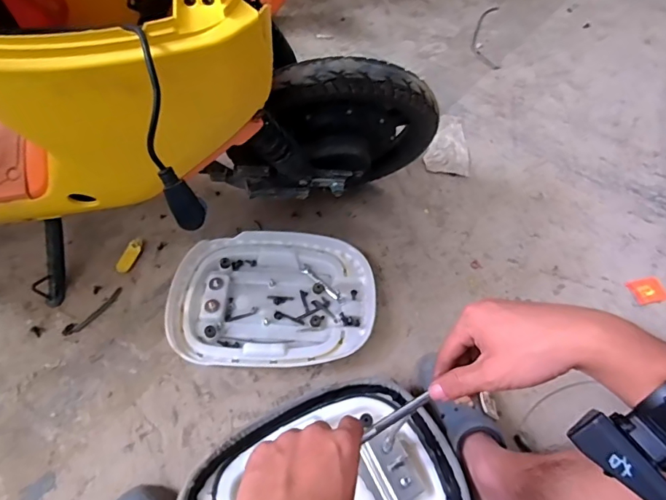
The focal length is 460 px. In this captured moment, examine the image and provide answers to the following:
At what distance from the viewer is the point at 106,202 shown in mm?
721

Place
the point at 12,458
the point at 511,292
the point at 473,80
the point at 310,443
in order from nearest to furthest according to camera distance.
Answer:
the point at 310,443 → the point at 12,458 → the point at 511,292 → the point at 473,80

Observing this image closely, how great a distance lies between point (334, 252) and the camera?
87.4 centimetres

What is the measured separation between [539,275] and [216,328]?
2.015 ft

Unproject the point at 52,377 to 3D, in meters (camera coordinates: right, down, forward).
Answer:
(-0.463, 0.211, 0.759)

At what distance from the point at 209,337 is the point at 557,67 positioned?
116.3 centimetres

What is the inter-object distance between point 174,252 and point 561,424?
746 mm

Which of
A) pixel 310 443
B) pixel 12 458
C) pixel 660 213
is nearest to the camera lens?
pixel 310 443

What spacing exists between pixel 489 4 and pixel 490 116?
0.53m

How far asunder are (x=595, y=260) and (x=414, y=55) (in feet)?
2.47

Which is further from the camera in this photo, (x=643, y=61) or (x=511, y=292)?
(x=643, y=61)

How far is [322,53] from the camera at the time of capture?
1.28 m

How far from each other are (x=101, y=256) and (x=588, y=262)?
0.96 meters

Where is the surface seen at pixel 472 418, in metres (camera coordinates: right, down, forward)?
(0.201, 0.241, 0.662)

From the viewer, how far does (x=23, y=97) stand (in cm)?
45.9

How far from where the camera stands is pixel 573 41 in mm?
1338

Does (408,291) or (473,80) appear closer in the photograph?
(408,291)

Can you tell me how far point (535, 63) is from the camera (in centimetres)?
129.1

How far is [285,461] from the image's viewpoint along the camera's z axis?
0.965 ft

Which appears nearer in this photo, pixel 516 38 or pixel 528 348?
pixel 528 348

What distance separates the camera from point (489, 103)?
3.861ft

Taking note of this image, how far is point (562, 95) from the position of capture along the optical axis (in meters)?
1.20

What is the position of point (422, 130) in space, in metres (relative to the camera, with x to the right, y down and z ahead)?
(0.155, -0.206, 0.794)
